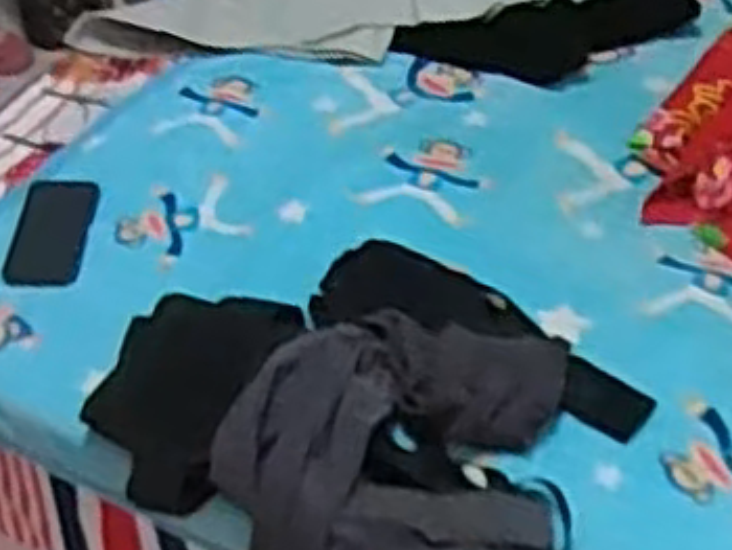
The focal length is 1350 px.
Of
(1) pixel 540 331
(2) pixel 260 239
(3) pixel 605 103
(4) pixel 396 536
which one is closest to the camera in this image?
(4) pixel 396 536

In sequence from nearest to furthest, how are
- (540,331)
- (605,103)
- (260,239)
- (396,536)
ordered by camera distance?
(396,536) → (540,331) → (260,239) → (605,103)

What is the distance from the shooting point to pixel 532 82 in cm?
166.8

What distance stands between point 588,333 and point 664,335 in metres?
0.070

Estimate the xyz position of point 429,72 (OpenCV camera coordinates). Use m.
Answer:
(0.080, -0.255, 1.687)

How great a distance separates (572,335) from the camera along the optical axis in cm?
129.3

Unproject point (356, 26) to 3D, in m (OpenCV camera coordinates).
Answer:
(-0.012, -0.322, 1.730)

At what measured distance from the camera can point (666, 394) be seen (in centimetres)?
125.0

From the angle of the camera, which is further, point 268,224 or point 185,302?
point 268,224

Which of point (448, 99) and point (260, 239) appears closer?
point (260, 239)

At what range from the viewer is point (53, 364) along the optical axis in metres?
1.333

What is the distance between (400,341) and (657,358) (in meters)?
0.241

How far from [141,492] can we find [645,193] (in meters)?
0.638

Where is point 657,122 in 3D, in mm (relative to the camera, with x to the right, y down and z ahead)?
(329, -173, 1542)

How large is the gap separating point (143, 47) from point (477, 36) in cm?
44.9

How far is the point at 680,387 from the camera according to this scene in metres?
1.251

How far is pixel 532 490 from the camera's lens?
1152mm

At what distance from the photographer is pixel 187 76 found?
5.620 ft

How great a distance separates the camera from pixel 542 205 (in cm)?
146.7

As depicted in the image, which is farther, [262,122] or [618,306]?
[262,122]

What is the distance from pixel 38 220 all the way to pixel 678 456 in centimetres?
71.5

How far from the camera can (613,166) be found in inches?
59.37

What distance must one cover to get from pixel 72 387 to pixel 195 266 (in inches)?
7.53
